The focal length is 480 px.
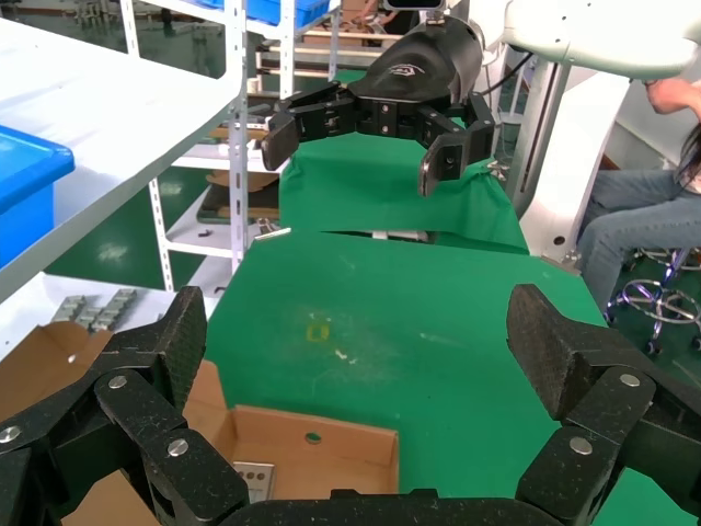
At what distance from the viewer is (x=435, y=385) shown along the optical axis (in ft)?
2.004

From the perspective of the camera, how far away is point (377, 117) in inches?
13.53

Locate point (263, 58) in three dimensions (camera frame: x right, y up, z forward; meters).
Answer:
(-0.478, 1.115, 2.581)

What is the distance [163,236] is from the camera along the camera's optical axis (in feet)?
5.210

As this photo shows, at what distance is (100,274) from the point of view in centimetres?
193.9

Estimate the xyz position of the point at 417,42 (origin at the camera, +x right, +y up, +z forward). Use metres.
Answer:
(0.051, 0.171, 0.373)

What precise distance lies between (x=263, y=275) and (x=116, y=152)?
0.341 metres

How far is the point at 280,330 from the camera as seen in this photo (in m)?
0.672

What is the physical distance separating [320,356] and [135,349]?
0.531m

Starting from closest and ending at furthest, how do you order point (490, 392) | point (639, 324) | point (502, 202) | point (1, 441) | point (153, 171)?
point (1, 441)
point (153, 171)
point (490, 392)
point (502, 202)
point (639, 324)

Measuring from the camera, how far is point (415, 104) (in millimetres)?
330

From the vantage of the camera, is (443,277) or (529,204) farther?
(529,204)

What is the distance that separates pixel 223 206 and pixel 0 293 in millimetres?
1605

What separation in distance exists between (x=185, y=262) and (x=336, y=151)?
1013 mm

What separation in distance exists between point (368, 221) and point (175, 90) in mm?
816

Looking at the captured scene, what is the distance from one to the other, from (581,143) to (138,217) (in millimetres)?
1997

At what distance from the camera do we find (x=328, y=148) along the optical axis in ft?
4.428

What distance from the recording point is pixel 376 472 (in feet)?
1.626

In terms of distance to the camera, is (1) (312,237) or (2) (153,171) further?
(1) (312,237)

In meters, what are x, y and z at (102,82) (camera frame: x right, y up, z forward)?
(-0.347, 0.253, 0.646)

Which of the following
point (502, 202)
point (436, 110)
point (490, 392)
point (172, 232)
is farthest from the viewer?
point (172, 232)

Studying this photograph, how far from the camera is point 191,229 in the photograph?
1699mm
